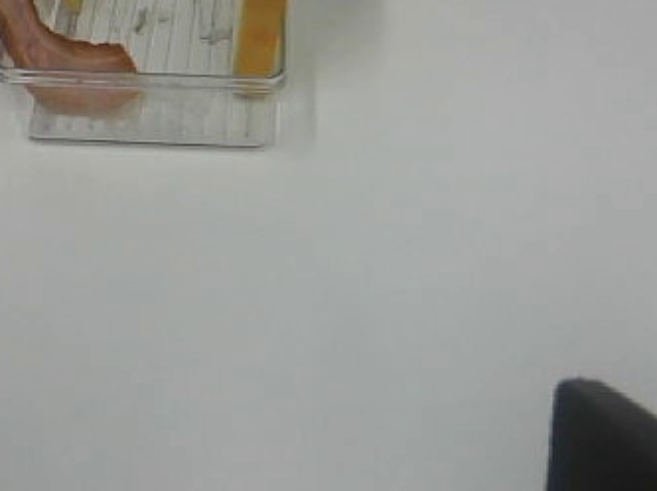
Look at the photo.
The range offset of pixel x=338, y=10 beyond pixel x=103, y=176 is 8.3 centimeters.
The front-to-back separation from pixel x=4, y=271 back to pixel x=174, y=10 is 11.1 centimeters.
Pixel x=644, y=172 is at a depth of 47.9 centimeters.
Pixel x=204, y=442 is at a depth of 37.7 centimeters.
Pixel x=598, y=176 appears at a camera distance of 47.6 centimeters.
